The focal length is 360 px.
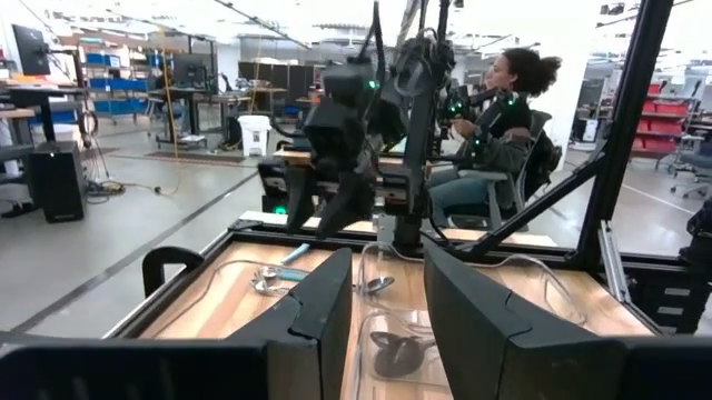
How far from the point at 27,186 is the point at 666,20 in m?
3.948

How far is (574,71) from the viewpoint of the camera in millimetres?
4686

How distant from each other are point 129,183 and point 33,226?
1154 mm

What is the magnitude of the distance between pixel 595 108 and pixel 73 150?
6178mm

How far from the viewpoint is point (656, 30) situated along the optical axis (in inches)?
22.97

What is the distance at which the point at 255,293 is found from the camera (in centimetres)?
58.0

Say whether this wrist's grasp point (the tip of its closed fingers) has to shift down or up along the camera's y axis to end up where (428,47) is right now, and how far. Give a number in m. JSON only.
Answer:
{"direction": "up", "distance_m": 0.289}

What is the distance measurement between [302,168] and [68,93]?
4.113 metres

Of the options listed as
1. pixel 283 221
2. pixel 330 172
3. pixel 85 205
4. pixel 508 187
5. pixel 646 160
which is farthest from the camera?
pixel 646 160

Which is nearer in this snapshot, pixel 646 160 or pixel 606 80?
pixel 606 80

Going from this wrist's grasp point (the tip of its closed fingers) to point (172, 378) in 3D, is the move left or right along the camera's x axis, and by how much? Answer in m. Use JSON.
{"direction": "left", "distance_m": 0.029}

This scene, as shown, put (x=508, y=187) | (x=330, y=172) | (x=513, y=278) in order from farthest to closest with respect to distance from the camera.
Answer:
(x=508, y=187) > (x=513, y=278) > (x=330, y=172)

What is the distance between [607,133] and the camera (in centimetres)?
64.4

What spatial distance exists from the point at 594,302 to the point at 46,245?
320.3 centimetres

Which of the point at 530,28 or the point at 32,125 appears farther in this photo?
the point at 530,28

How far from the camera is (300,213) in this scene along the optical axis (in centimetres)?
39.0

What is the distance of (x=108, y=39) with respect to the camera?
480.0cm

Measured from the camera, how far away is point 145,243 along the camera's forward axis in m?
2.598

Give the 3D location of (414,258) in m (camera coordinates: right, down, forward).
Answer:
(0.114, 0.113, 0.732)

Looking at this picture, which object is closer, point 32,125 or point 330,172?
point 330,172

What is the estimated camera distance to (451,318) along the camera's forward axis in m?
0.084

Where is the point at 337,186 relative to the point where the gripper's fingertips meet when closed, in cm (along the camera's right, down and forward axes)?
(-3.3, -3.8, 29.0)

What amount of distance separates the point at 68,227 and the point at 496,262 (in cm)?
325.4

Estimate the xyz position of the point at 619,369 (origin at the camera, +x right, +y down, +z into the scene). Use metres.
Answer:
(0.028, 0.018, 0.038)

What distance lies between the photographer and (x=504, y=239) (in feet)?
2.575

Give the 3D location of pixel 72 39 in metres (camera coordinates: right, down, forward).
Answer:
(-3.692, -2.118, 4.609)

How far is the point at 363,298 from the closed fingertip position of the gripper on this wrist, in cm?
49.7
